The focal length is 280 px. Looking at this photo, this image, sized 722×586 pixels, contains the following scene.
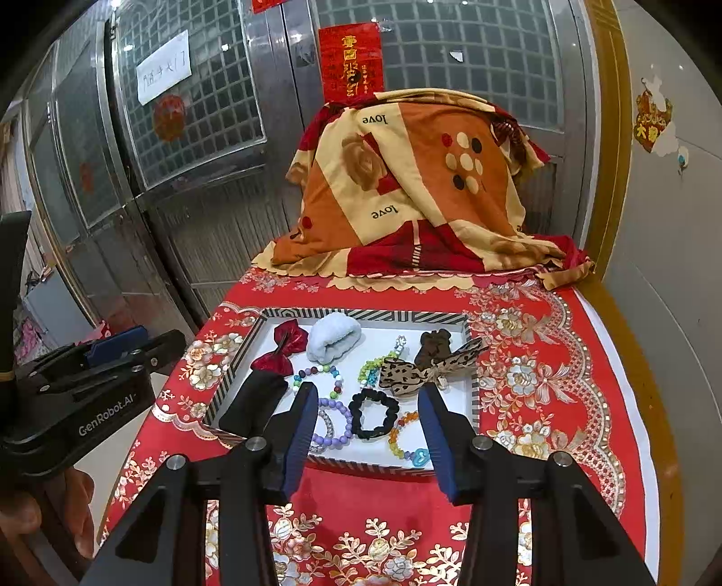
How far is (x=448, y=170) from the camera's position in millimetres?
535

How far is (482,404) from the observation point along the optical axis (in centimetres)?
31.6

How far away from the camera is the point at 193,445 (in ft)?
1.01

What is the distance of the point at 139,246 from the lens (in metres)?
0.91

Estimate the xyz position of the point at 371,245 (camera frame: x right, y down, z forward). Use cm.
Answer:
(1.6, -16.2, 59.1)

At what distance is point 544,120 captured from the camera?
18.71 inches

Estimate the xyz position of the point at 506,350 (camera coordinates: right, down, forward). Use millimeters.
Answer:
(211, 45, 371)

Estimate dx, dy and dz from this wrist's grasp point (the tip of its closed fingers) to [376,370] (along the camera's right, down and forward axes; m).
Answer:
(0.015, 0.032, 0.241)

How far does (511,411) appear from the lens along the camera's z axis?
0.30 metres

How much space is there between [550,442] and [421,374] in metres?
0.19

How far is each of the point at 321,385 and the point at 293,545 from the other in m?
0.21

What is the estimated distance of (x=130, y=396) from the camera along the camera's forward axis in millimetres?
86

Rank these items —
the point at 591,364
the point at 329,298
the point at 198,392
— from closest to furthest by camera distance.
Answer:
the point at 591,364 < the point at 198,392 < the point at 329,298

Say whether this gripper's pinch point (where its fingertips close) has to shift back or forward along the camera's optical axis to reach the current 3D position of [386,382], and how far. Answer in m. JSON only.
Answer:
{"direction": "forward", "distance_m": 0.204}

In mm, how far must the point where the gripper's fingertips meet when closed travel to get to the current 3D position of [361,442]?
201

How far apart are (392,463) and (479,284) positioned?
1.185 feet

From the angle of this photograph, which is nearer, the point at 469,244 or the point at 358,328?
the point at 358,328

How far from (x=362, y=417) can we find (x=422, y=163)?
529mm

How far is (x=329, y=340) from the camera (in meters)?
0.38

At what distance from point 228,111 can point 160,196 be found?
1.556 ft

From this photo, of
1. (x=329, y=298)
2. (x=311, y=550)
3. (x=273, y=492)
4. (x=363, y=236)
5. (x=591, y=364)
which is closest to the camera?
(x=273, y=492)

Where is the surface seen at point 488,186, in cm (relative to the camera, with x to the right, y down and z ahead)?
(28.1, -30.1, 52.9)

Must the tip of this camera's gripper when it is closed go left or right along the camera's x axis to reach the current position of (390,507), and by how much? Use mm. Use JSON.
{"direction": "right", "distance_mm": 26}

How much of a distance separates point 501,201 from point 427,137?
22.6cm

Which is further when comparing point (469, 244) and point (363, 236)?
point (363, 236)

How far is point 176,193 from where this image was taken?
2.629ft
